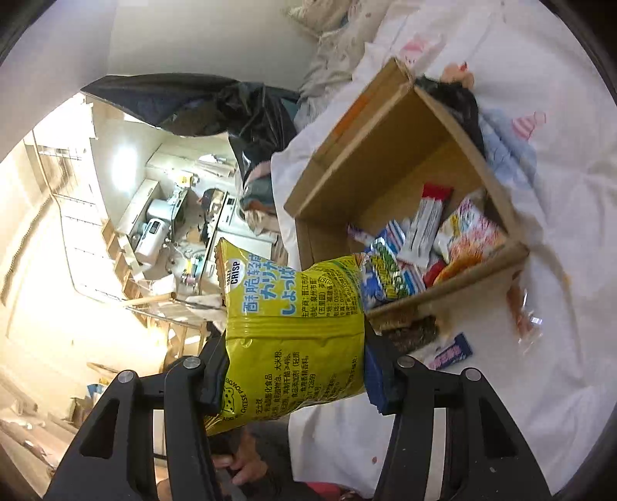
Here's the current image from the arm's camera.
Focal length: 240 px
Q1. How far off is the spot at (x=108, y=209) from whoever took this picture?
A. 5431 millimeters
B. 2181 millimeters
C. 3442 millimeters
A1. B.

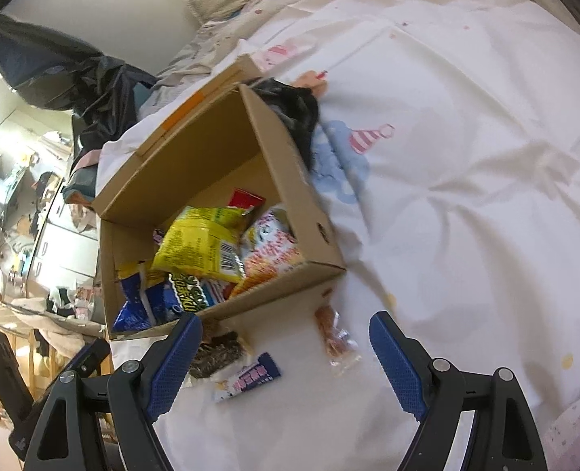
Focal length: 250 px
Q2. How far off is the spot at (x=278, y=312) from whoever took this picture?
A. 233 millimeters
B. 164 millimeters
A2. A.

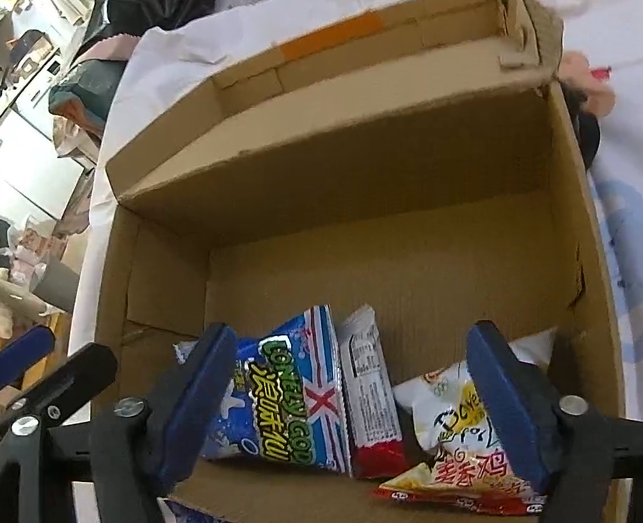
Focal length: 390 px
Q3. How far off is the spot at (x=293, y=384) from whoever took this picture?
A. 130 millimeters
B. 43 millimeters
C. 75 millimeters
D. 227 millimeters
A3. D.

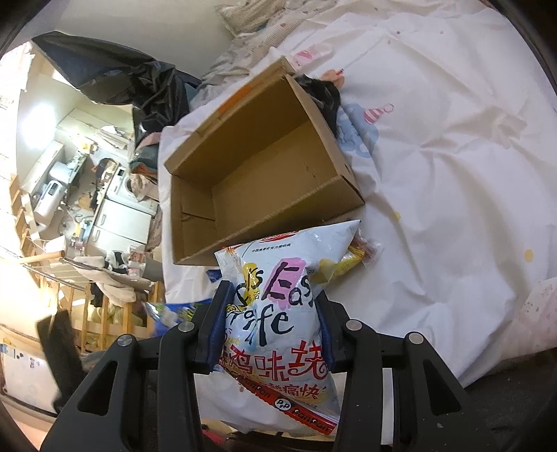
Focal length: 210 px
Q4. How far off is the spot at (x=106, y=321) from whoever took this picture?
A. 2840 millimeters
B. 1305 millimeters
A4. B.

